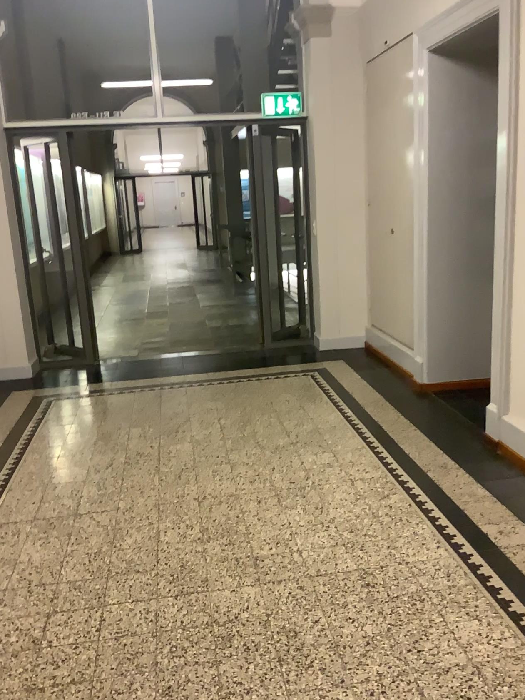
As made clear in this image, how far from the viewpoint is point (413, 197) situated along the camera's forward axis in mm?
4623

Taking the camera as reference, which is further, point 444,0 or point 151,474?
point 444,0

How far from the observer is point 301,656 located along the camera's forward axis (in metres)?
2.20

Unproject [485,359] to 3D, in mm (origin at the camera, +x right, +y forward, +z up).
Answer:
(1658, 4921, -70)

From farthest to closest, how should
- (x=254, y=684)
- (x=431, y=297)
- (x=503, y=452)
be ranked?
(x=431, y=297) → (x=503, y=452) → (x=254, y=684)

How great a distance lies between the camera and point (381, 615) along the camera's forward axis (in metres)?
2.38

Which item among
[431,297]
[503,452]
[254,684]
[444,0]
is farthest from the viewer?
[431,297]

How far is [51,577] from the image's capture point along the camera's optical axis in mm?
2733

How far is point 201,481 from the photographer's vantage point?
11.7ft

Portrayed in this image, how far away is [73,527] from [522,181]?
2.73 meters

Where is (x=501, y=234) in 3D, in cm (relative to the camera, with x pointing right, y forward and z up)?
(124, 341, 60)

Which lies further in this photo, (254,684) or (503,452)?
(503,452)

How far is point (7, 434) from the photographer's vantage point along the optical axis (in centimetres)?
440

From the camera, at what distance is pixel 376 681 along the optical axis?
81.6 inches

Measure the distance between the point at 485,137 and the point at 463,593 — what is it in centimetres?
328

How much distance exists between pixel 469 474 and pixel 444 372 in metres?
1.54

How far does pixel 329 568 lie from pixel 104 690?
0.98m

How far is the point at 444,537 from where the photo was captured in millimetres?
2858

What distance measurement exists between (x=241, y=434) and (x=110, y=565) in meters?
1.55

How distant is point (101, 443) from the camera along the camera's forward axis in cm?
417

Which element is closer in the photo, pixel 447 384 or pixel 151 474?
pixel 151 474

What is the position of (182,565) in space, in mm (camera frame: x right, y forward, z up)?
(-331, 2768, -889)

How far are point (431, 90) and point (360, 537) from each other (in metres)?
3.01
